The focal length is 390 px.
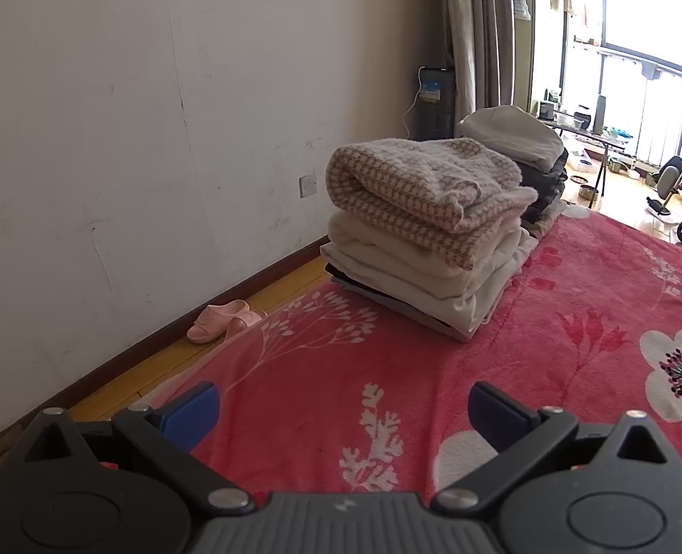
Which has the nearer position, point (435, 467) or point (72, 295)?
point (435, 467)

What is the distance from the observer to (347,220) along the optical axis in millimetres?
589

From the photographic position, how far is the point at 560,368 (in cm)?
49.7

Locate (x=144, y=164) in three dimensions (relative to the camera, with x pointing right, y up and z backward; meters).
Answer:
(-0.561, 0.327, -0.986)

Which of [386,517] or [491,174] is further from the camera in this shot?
[491,174]

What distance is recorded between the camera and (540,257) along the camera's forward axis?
0.732 meters

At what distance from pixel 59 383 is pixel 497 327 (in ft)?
3.895

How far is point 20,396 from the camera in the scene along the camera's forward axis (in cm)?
82.8

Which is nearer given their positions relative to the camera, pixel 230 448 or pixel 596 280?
pixel 230 448

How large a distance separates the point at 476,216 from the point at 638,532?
0.481 meters

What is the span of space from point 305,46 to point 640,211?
2.076 m

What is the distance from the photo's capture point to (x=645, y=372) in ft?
1.515

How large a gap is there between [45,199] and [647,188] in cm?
326.0

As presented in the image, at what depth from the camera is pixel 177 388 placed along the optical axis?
19.52 inches

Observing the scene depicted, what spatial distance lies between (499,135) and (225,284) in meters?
1.009

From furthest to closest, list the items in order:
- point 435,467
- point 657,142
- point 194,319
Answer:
1. point 657,142
2. point 194,319
3. point 435,467

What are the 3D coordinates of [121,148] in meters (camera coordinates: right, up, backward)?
(-0.605, 0.362, -0.917)

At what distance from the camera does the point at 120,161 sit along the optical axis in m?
0.928

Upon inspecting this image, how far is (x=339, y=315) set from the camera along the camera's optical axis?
24.42 inches

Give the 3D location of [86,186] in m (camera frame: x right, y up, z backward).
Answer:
(-0.683, 0.250, -0.871)

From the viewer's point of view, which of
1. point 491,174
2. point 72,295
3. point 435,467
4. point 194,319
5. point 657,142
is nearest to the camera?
point 435,467

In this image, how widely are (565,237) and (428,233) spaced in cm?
49.9

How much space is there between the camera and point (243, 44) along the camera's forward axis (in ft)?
3.528
